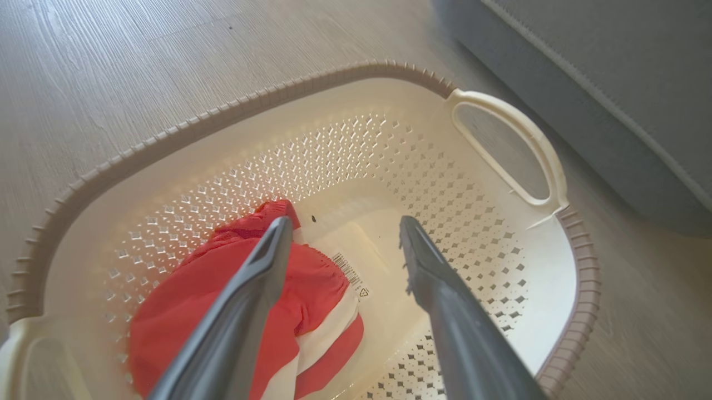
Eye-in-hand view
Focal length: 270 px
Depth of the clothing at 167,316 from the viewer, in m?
about 0.169 m

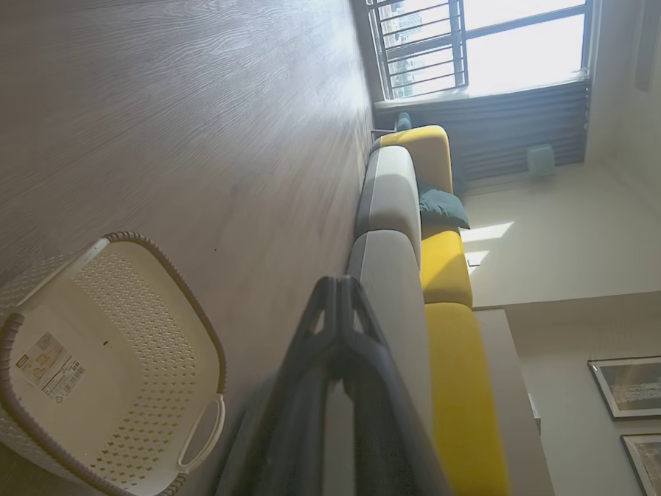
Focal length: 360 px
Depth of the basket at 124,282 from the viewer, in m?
about 0.496 m

